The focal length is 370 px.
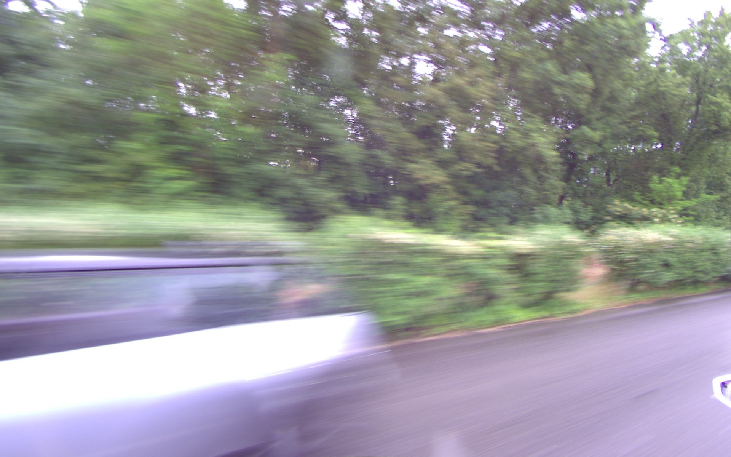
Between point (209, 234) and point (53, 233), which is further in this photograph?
point (209, 234)

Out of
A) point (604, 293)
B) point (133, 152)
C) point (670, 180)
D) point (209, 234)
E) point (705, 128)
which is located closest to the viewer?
point (209, 234)

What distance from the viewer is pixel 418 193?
16.7m

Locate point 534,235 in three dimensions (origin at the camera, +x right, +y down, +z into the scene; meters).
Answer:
(3.25, 0.08, 7.33)

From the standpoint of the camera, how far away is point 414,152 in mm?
15317

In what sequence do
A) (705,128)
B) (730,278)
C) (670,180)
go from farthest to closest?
(705,128)
(670,180)
(730,278)

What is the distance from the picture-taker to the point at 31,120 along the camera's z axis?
9.13 meters

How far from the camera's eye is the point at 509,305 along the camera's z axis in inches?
279

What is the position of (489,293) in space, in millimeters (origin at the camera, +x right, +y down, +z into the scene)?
(2188, 1085, 6752)

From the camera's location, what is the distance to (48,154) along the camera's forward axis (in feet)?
28.8

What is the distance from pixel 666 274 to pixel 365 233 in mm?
9448

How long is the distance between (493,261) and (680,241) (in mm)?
7399

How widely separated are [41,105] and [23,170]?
1.52m

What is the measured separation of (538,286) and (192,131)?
9394 millimetres

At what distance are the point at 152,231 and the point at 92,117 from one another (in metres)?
7.59

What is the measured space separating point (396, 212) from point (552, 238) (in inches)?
367

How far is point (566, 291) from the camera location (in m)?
8.45

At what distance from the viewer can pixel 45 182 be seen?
7.96 m

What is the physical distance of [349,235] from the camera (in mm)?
5143

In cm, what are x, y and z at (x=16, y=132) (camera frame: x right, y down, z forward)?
(-805, -217, 858)

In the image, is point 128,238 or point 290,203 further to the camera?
point 290,203

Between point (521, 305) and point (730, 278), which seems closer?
point (521, 305)

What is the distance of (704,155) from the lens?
27.6 meters
